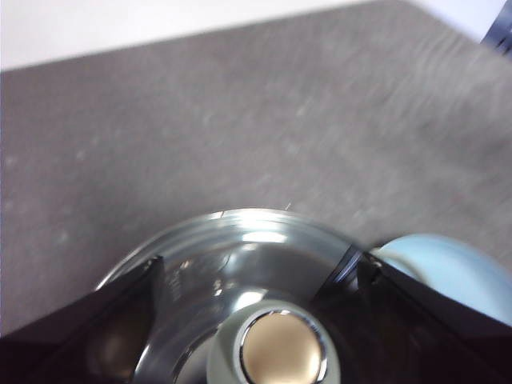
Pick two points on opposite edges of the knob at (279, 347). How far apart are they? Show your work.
Actual span ≈ 3.8 cm
Edges: (242, 347), (321, 347)
Span in pixels = 321 − 242 = 79 px
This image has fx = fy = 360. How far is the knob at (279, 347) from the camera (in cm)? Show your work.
Distance = focal length × actual span / span in pixels = 360 × 3.8 / 79 = 17.3 cm
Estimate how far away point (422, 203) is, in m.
0.50
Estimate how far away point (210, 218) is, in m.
0.29
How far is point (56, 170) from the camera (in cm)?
46.1
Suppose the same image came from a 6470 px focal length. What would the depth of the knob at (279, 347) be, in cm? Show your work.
Distance = focal length × actual span / span in pixels = 6470 × 3.8 / 79 = 311.2 cm
